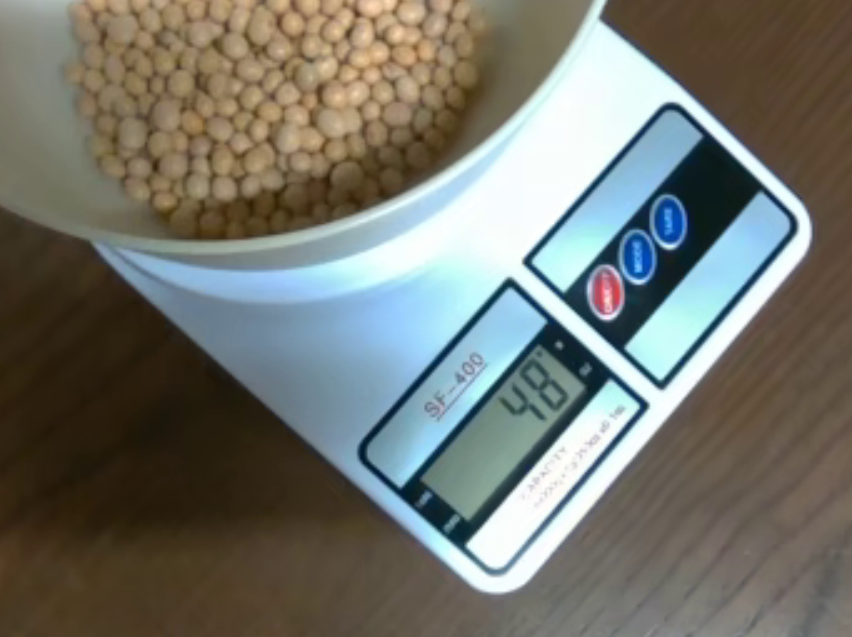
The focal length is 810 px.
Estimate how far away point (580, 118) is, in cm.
24.3
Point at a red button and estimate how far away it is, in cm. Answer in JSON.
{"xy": [603, 281], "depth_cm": 24.2}
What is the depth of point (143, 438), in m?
0.253
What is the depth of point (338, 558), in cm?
24.9
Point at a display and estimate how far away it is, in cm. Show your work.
Location: (535, 398)
Edges: (443, 498), (564, 368)
Size in pixels = √((564 − 443)² + (498 − 368)²) = 178 px
Real size ≈ 5.2 cm
Distance from the camera = focal length × real size ÷ size in pixels = 810 × 5.2 ÷ 178 = 23.7 cm
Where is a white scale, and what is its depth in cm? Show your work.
Location: (480, 383)
Edges: (297, 433), (637, 53)
Size in pixels = √((637 − 297)² + (433 − 53)²) = 510 px
Real size ≈ 15.4 cm
Distance from the camera = focal length × real size ÷ size in pixels = 810 × 15.4 ÷ 510 = 24.5 cm
